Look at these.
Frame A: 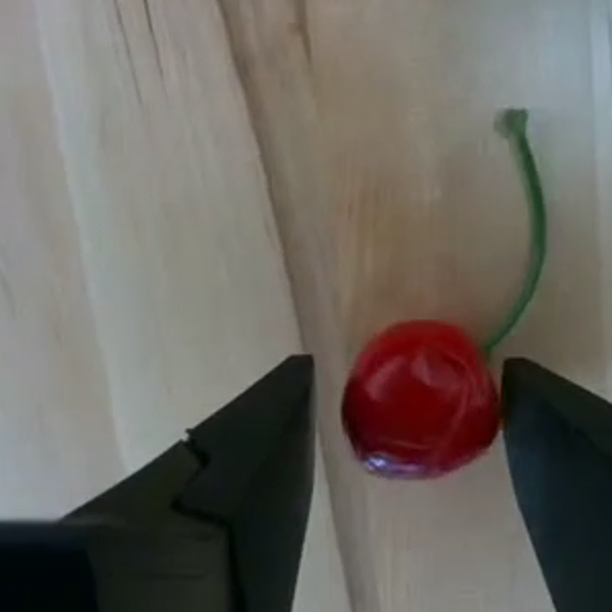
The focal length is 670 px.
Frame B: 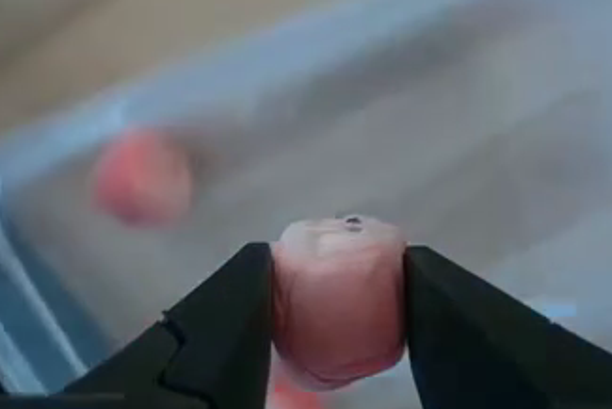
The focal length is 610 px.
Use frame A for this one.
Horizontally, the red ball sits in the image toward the right.
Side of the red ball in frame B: left.
